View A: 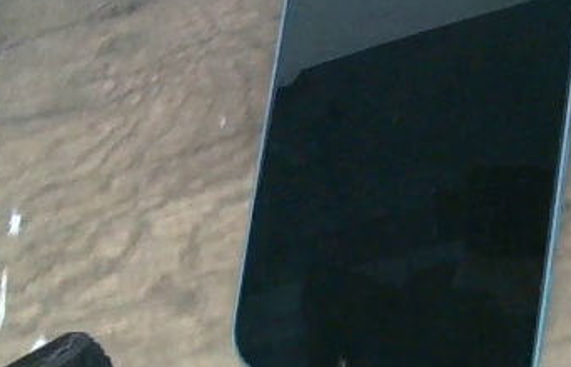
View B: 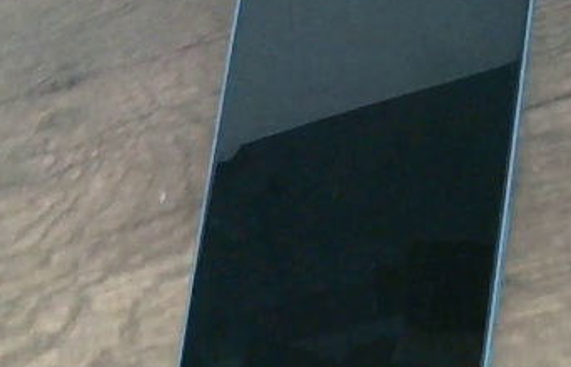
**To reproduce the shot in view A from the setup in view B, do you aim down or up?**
Down.

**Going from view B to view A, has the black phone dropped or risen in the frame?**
Risen.

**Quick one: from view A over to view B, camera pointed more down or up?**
Up.

